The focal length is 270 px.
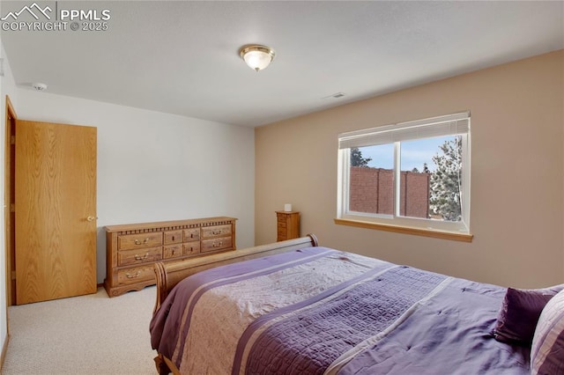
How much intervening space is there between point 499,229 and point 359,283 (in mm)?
1578

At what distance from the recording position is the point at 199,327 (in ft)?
4.82

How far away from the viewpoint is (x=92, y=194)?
10.9ft

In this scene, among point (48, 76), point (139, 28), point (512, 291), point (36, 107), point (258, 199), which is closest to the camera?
point (512, 291)

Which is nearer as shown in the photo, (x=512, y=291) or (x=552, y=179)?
(x=512, y=291)

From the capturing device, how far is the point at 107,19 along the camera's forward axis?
1785 mm

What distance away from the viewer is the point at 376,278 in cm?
189

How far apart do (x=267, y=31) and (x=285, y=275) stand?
1.70 metres

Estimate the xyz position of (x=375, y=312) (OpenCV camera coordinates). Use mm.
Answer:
(481, 643, 1406)

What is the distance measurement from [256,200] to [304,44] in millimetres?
3408

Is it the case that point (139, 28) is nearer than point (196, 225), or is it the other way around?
point (139, 28)

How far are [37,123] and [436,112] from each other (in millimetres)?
4263

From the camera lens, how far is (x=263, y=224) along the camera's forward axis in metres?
4.97

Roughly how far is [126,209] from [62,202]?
0.74m

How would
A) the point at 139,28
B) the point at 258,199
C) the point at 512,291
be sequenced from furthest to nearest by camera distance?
the point at 258,199 → the point at 139,28 → the point at 512,291

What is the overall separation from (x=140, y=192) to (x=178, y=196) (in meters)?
0.55

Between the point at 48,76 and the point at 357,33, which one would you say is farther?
the point at 48,76

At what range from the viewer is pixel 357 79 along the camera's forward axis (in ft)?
9.09

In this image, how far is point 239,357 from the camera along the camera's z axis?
3.91 ft

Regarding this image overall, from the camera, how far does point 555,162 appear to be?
2.15m

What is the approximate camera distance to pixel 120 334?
7.93ft

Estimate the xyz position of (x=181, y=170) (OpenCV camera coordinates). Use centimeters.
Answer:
(-156, -27, 429)

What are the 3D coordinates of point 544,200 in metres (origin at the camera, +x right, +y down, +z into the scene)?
(2.10, 0.10, 2.20)
